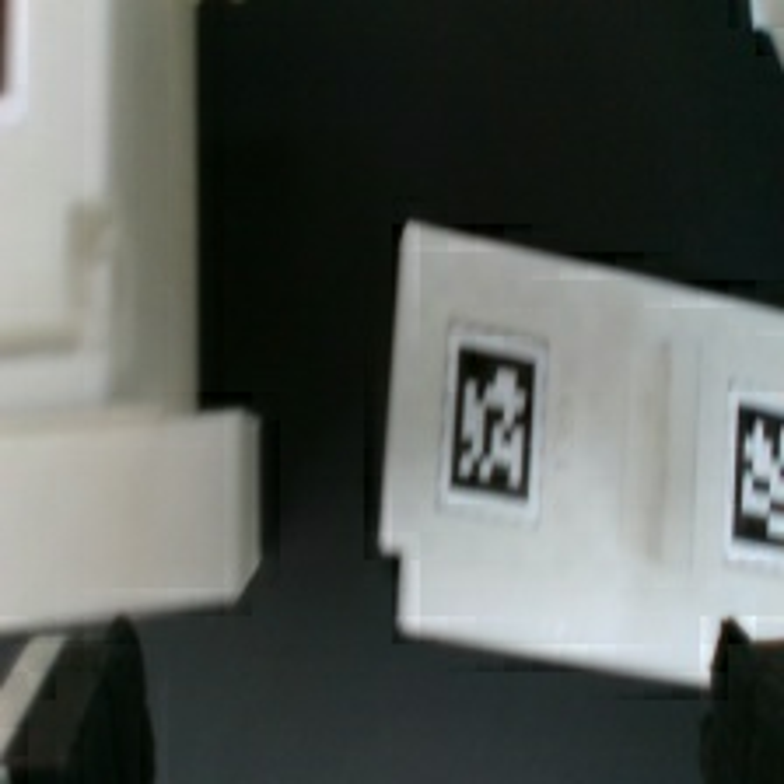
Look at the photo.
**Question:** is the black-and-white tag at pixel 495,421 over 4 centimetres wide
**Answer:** no

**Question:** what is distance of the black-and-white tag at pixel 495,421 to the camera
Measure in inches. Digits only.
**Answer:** 5.4

